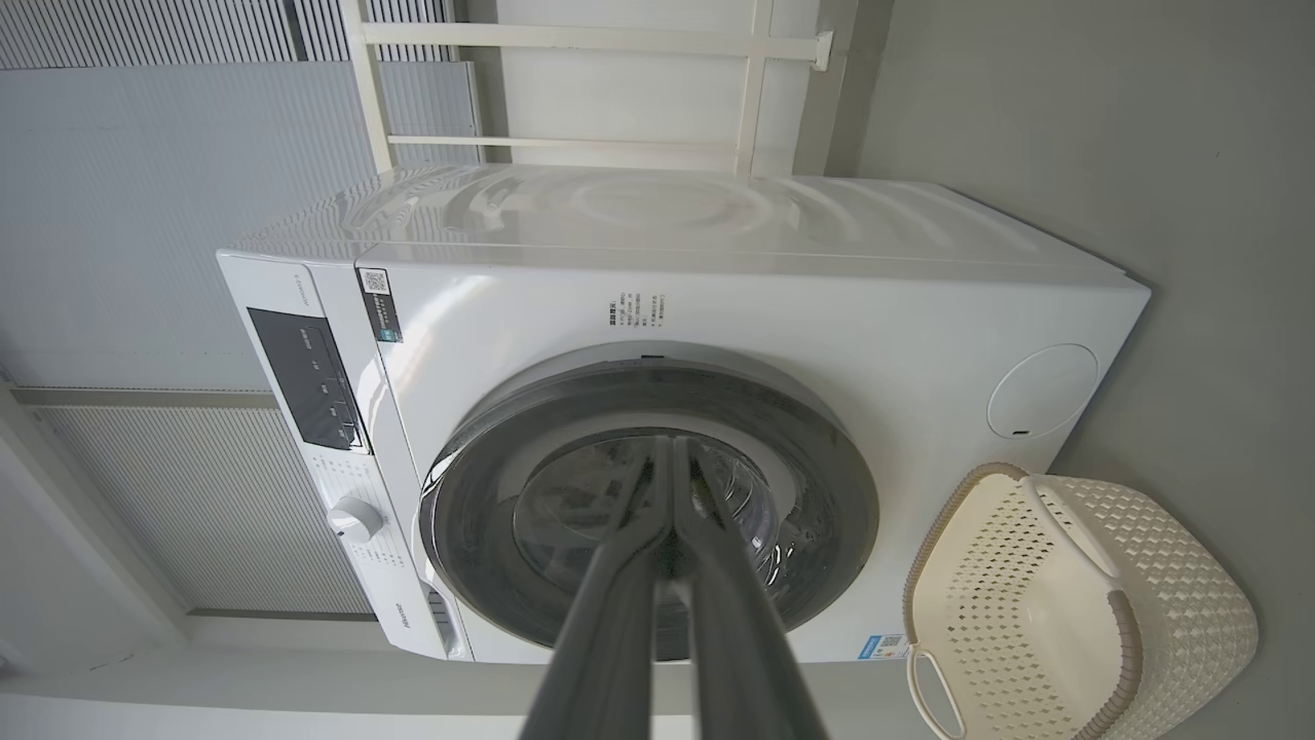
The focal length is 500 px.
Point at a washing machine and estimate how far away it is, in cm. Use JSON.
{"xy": [527, 325], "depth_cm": 42.5}
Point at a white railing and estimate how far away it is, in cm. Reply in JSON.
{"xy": [760, 47], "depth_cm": 96.2}
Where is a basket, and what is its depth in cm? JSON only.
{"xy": [1080, 620], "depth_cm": 50.8}
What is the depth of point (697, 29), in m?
0.954
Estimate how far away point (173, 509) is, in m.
1.553
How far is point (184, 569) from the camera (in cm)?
169.9
